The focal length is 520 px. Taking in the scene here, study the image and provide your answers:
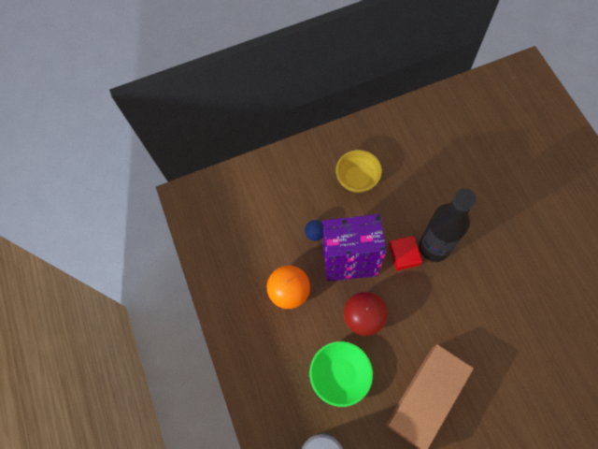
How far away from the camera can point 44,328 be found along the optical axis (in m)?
1.050

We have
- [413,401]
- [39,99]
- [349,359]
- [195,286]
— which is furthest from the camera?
[39,99]

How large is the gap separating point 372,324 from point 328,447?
0.692 feet

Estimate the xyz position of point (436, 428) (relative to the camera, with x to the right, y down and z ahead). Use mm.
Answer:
(217, 322, 824)

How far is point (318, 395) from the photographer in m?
0.868

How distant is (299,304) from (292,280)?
48 mm

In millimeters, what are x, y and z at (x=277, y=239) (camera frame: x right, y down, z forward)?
(-40, 29, 1000)

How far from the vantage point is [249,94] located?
1167mm

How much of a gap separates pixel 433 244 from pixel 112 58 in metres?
1.601

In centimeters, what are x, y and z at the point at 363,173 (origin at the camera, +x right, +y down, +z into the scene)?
(12.7, -10.1, 103.6)

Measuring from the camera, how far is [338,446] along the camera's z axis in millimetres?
756

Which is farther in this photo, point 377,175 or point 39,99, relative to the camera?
point 39,99

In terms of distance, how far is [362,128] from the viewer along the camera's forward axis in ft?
3.530

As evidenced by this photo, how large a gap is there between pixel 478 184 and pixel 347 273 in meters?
0.326

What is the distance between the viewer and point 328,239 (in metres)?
0.830

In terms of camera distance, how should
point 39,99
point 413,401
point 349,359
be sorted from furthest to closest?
point 39,99, point 349,359, point 413,401

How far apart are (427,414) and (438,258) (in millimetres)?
272

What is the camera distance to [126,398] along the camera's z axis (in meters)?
1.356

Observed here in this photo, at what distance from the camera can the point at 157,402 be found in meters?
1.556

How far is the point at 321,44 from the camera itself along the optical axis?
3.630ft

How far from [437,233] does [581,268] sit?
0.313 m

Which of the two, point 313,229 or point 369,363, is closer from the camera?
point 369,363
